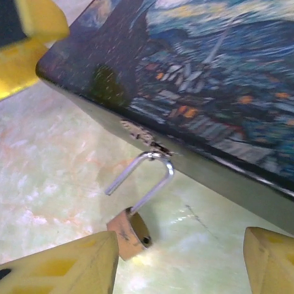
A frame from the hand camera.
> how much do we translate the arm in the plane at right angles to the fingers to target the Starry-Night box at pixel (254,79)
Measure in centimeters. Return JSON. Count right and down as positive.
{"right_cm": 3.0, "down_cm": -5.6}
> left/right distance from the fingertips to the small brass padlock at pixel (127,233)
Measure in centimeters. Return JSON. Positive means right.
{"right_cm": -3.5}
